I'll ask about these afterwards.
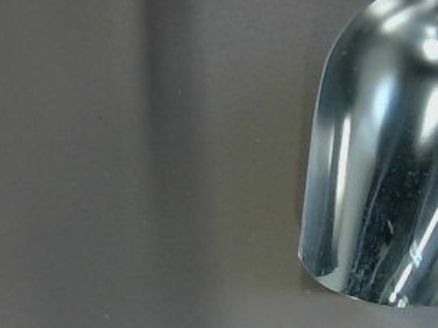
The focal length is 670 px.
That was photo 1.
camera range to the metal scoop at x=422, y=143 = 0.294 m.
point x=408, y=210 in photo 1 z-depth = 0.295 m.
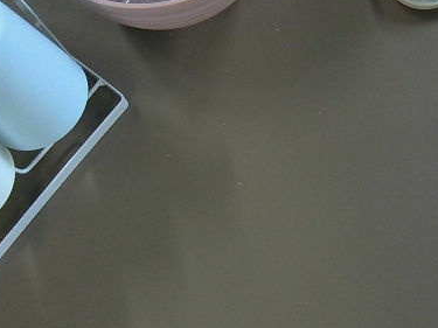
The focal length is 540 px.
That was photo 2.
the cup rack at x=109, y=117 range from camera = 0.461 m.
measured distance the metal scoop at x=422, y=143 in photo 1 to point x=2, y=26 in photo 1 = 0.211 m.
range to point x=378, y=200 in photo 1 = 0.297 m.
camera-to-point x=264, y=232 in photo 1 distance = 0.323 m.
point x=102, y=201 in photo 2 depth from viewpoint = 0.448 m.
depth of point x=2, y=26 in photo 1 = 0.342 m.
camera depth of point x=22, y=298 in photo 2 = 0.436 m.
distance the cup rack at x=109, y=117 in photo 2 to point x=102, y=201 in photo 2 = 0.070 m.
